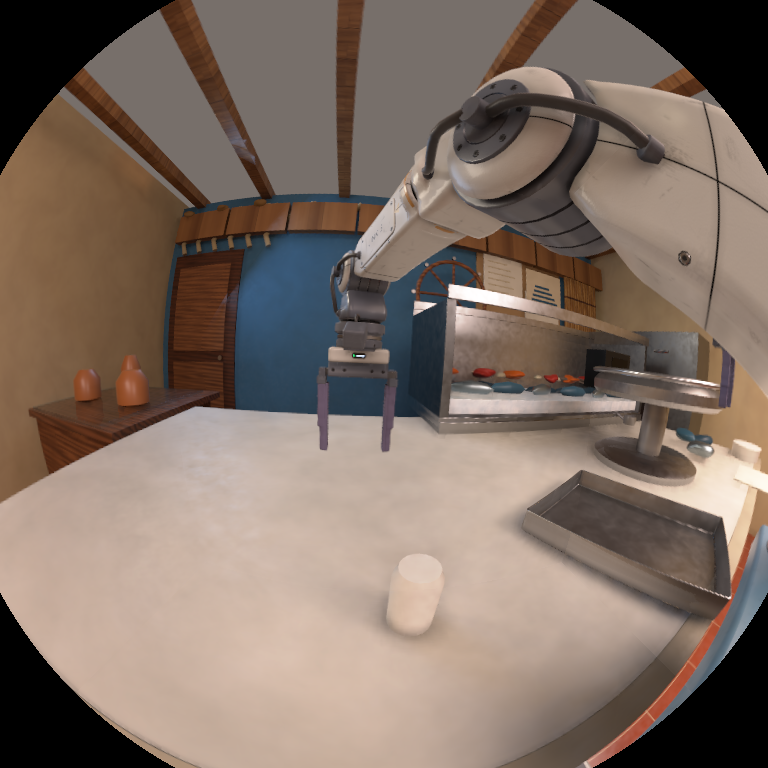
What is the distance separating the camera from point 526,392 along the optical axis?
1.760m

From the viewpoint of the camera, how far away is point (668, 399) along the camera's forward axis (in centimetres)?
52.0

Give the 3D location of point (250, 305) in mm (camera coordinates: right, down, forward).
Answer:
(-1402, -824, 2440)

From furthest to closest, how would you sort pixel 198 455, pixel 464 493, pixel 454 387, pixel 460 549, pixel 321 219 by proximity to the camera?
pixel 321 219
pixel 454 387
pixel 198 455
pixel 464 493
pixel 460 549

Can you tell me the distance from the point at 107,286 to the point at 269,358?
194.1 centimetres

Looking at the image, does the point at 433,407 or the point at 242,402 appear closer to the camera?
the point at 433,407

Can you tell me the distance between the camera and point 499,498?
25.99 inches

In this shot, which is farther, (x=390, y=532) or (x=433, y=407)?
(x=433, y=407)

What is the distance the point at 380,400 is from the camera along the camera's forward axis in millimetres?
2749

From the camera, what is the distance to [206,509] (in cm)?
49.1

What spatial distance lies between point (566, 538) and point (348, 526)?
1.592 feet

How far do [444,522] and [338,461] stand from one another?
1.489 ft

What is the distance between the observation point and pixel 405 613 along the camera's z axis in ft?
0.816

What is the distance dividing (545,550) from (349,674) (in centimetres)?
45.8

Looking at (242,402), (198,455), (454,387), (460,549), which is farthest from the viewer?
(242,402)

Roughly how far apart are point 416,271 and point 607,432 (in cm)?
231.7

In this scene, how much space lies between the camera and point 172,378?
7.816ft

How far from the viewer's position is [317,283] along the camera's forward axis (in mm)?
2507

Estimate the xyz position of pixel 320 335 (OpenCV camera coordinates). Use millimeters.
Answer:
(-642, -491, 2583)

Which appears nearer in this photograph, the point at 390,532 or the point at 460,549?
the point at 460,549

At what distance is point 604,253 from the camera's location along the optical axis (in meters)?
2.512

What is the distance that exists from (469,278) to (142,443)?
122.66 inches

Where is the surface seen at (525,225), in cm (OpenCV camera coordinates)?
(6.7, -7.5, 9.6)
